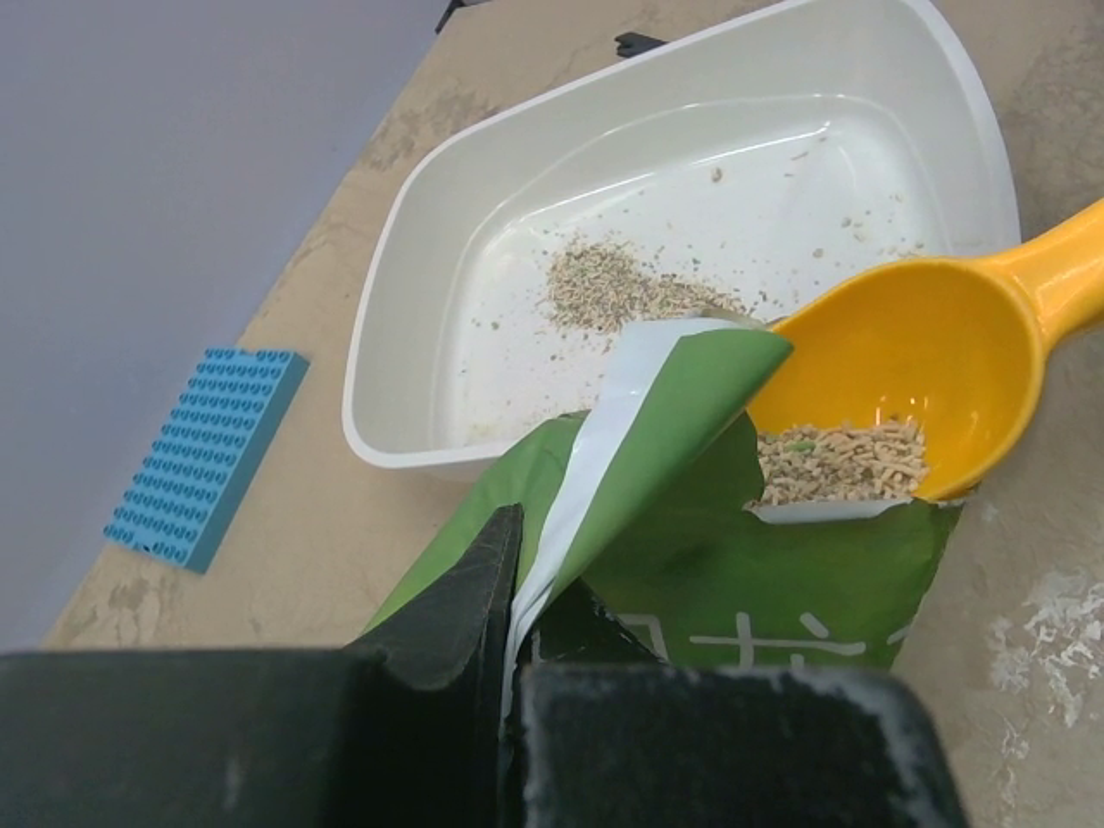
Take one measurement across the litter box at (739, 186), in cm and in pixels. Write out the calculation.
True size: about 36.7 cm
Edge pixels: (350, 354), (981, 82)
Apparent size = sqrt((981 - 350)^2 + (354 - 82)^2) = 687 px
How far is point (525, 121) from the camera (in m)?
0.473
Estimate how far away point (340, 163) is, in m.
0.719
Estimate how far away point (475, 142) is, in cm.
48.8
